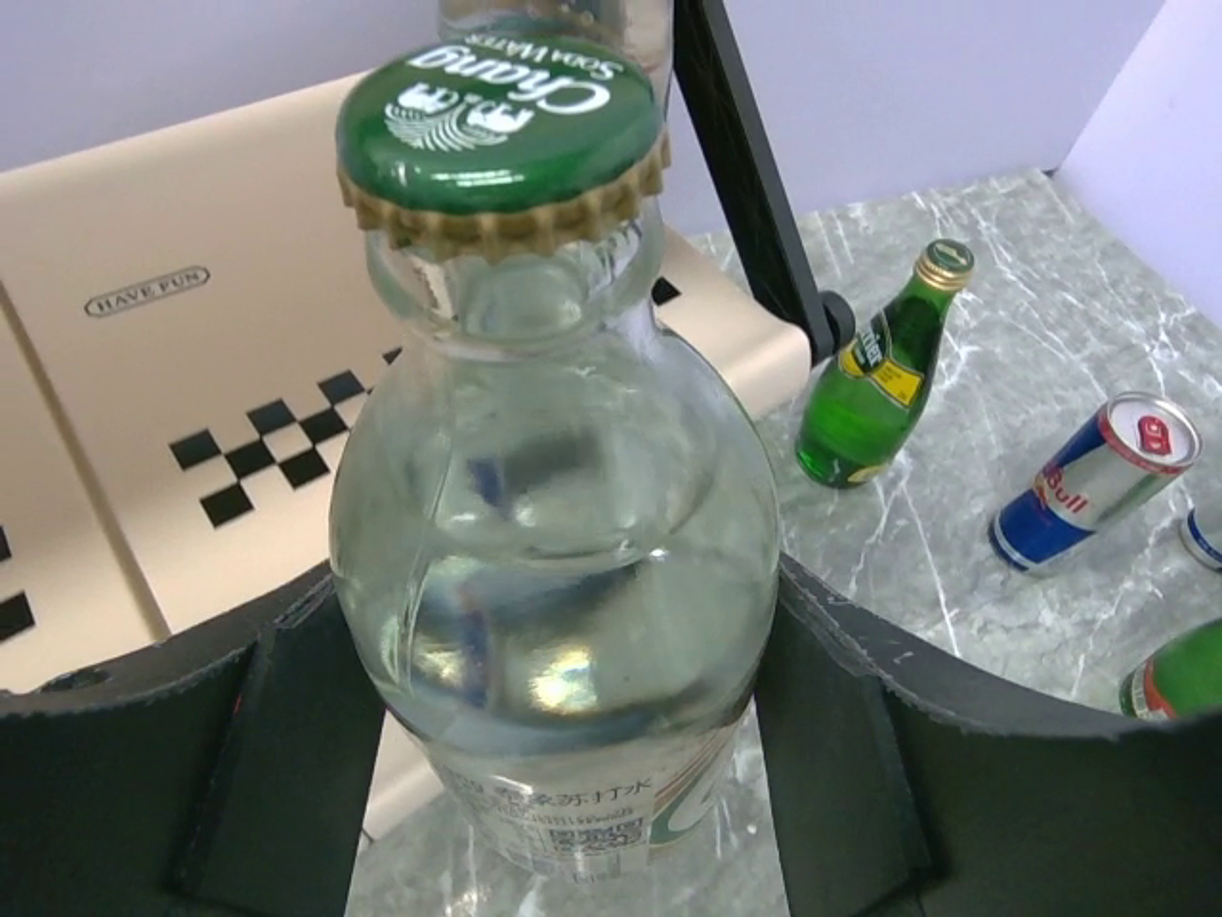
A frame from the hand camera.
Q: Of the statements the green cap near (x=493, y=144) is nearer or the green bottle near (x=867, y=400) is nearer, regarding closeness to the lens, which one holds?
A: the green cap is nearer
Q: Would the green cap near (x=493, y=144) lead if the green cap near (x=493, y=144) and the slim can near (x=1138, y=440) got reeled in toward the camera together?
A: yes
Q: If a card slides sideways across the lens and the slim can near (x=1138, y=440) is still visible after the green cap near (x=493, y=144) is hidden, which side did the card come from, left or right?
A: left
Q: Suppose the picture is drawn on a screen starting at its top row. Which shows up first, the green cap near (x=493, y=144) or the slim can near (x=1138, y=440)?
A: the green cap
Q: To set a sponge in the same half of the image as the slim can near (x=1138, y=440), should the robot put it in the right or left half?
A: right
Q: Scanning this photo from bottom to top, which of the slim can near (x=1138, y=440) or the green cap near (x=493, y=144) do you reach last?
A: the green cap
